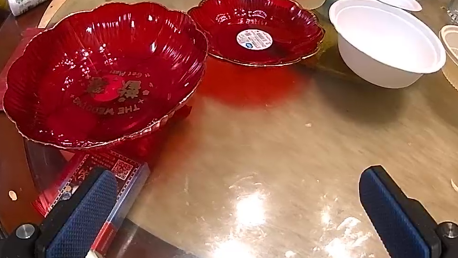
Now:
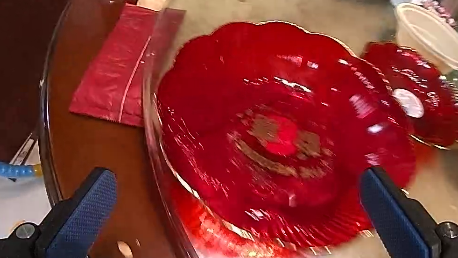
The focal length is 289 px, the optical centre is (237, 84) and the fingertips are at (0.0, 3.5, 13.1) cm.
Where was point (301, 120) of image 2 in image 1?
[127, 74]
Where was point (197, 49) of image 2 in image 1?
[40, 42]
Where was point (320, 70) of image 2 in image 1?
[139, 31]
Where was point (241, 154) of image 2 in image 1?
[78, 107]
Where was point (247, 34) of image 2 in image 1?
[79, 21]
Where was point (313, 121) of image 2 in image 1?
[137, 72]
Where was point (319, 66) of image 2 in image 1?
[139, 27]
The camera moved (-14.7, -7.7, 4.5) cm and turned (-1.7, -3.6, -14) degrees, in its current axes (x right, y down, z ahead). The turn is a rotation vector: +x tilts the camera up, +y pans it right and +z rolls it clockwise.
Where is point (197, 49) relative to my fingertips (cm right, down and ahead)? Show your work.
Match in image 1: (40, 42)
Lens distortion: too large to triangulate
Depth by eye ≈ 22.4 cm
Right of the camera = (x - centre x) * depth / focal length = (197 - 237) * 22.4 / 289 = -3.1 cm
Down from the camera = (y - centre y) * depth / focal length = (49 - 84) * 22.4 / 289 = -2.7 cm
Offset = (right, down, depth) - fingertips = (-3.1, -2.7, 22.4) - (0.0, 3.5, 13.1) = (-3.1, -6.2, 9.3) cm
Is that point where the fingertips would close? no
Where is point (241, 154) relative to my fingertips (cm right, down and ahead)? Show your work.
Match in image 1: (78, 107)
Lens distortion: too large to triangulate
Depth by eye ≈ 21.8 cm
Right of the camera = (x - centre x) * depth / focal length = (241 - 237) * 21.8 / 289 = 0.3 cm
Down from the camera = (y - centre y) * depth / focal length = (154 - 84) * 21.8 / 289 = 5.3 cm
Offset = (right, down, depth) - fingertips = (0.3, 5.3, 21.8) - (0.0, 3.5, 13.1) = (0.3, 1.8, 8.7) cm
Is that point where the fingertips would close? no
